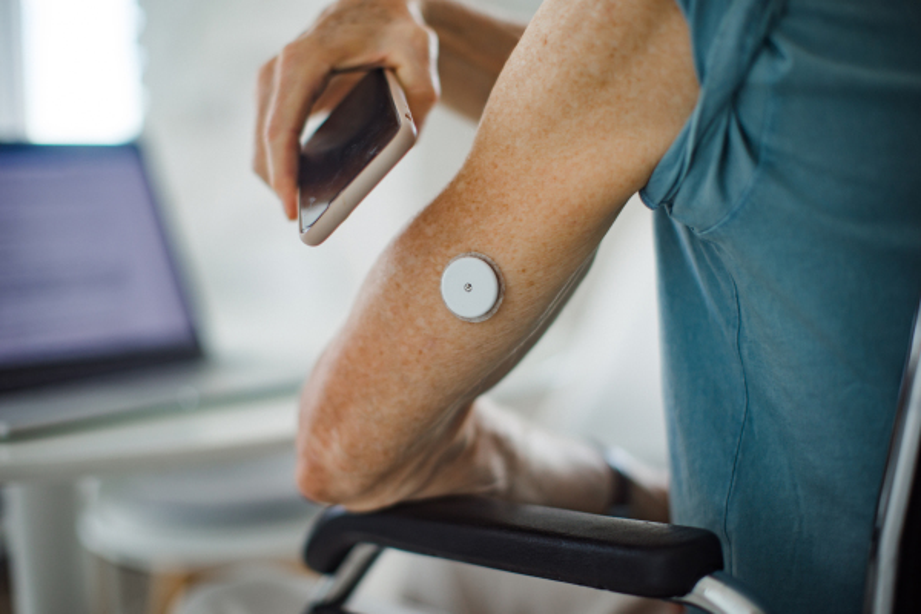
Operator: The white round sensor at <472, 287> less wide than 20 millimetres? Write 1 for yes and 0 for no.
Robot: 0
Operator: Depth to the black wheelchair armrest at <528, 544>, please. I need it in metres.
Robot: Roughly 0.484 metres.
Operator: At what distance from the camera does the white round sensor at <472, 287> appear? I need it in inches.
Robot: Roughly 18.0 inches.
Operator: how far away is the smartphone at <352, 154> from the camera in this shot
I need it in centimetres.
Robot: Roughly 50.2 centimetres.
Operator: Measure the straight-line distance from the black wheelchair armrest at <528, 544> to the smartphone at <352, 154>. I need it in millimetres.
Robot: Roughly 232 millimetres.
